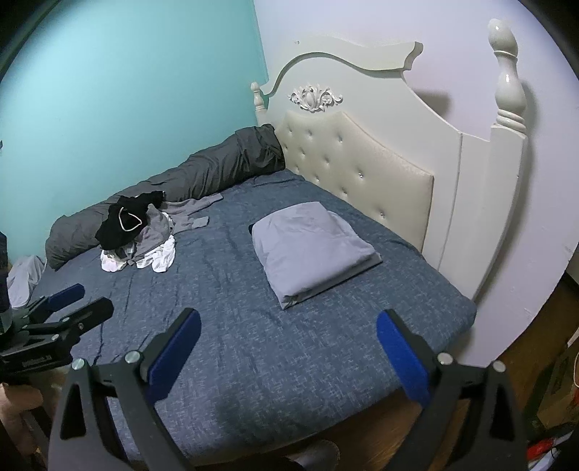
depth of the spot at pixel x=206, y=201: 1.100 metres
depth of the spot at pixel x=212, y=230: 0.876 metres
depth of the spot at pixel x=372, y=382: 0.311 metres
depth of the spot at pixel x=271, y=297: 0.525 metres
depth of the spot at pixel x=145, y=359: 0.068 metres
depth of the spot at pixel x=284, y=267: 0.528 metres
